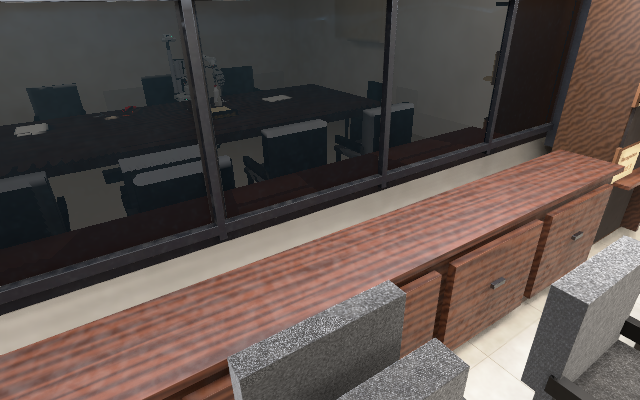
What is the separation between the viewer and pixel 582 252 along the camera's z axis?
2730 millimetres

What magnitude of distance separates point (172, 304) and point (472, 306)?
152.7 cm

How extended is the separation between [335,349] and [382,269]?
542mm

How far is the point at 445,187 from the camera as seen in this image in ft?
9.467

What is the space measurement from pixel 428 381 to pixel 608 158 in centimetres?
265.3

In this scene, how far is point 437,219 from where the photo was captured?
6.612 feet

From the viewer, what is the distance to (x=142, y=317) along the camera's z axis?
1413 millimetres

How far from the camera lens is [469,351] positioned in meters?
2.226

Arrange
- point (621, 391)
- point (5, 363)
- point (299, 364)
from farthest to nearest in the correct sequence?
point (621, 391), point (5, 363), point (299, 364)

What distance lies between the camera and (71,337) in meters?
1.332

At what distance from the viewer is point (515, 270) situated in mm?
2197

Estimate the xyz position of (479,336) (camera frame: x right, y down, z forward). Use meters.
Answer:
(0.976, 0.836, 2.325)

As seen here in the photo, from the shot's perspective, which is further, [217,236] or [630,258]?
[217,236]

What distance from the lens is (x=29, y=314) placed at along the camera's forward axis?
5.227 ft

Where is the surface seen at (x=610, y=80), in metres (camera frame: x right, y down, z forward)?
(2.001, -0.823, 2.616)

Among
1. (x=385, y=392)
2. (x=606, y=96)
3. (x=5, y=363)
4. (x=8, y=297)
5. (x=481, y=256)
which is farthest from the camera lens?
(x=606, y=96)

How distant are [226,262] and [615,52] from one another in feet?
9.401

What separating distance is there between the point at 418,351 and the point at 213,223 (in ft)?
3.535

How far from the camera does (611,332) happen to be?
1542mm

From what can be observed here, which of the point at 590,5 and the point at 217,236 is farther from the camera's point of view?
the point at 590,5

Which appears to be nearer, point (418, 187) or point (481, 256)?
point (481, 256)

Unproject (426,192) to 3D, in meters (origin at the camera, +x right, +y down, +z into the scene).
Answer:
(0.779, -0.055, 2.779)

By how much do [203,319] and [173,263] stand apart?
57.2 centimetres
